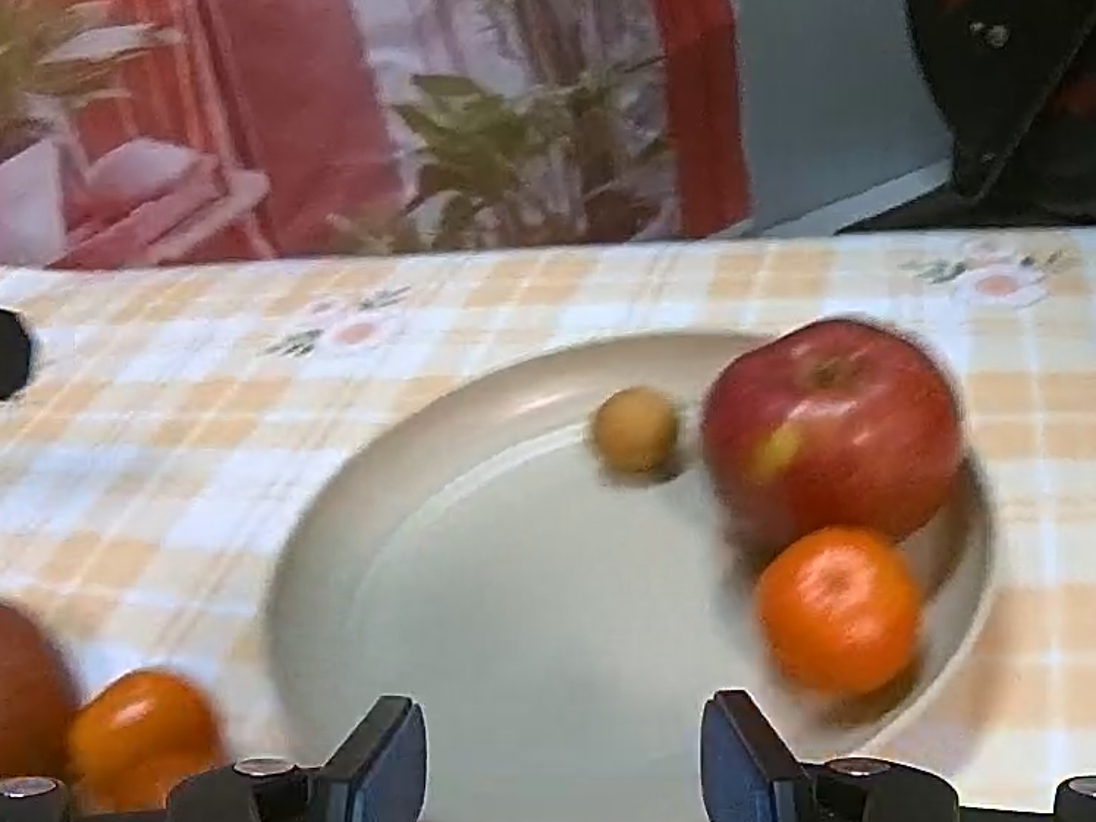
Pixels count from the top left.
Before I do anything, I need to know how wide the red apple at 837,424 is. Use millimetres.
about 66 millimetres

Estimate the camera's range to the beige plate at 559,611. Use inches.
about 12 inches

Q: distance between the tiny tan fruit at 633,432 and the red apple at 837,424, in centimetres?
about 9 centimetres

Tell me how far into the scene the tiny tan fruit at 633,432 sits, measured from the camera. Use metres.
about 0.33 metres

